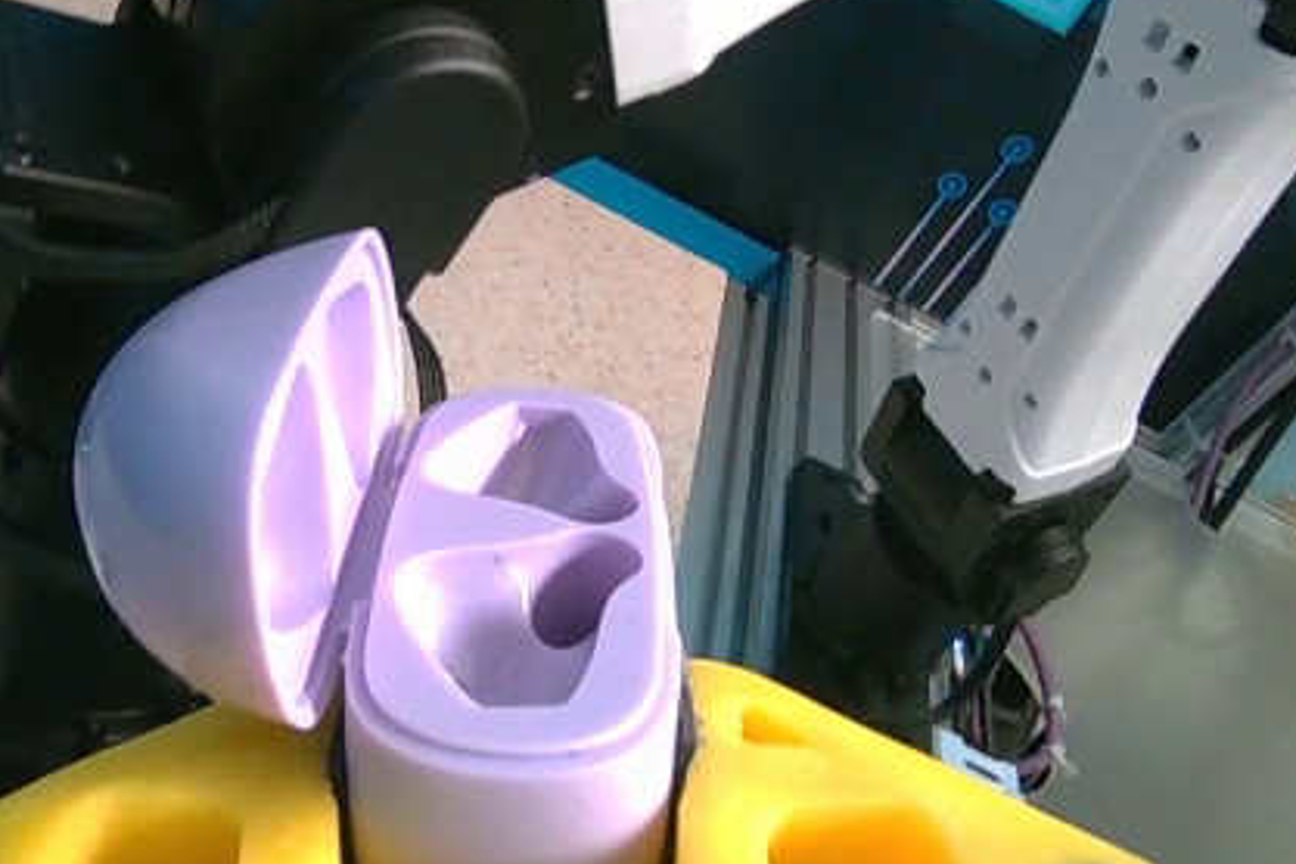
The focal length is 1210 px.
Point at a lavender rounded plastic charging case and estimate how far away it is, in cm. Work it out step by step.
Position in the image: (455, 567)
Edge pixels: (196, 292), (658, 858)
Span in pixels = sqrt((658 - 196)^2 + (858 - 292)^2) = 731 px
Actual span: about 4.7 cm
Distance from the camera = focal length * actual span / span in pixels = 1210 * 4.7 / 731 = 7.8 cm
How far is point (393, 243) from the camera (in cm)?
18.3
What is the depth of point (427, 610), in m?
0.08
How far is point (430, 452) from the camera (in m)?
0.09
